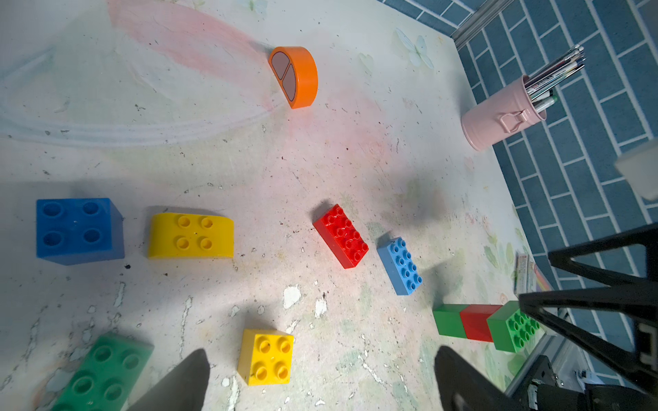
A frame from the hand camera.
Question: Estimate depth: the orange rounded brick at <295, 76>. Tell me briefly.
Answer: Maybe 26.4cm.

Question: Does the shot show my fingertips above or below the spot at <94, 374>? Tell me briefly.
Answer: In the shot, the fingertips are above the spot at <94, 374>.

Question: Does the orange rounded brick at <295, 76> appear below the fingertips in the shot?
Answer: No.

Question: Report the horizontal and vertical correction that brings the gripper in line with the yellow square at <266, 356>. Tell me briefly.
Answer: Move the gripper 4.1cm left and 7.3cm down.

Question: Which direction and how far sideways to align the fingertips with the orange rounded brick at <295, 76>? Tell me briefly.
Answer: I'd say 3.0cm left.

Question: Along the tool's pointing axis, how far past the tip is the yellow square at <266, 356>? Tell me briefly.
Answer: Around 4.8cm forward.

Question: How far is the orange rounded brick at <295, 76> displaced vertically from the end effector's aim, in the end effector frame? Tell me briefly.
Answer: A correction of 10.6cm up.

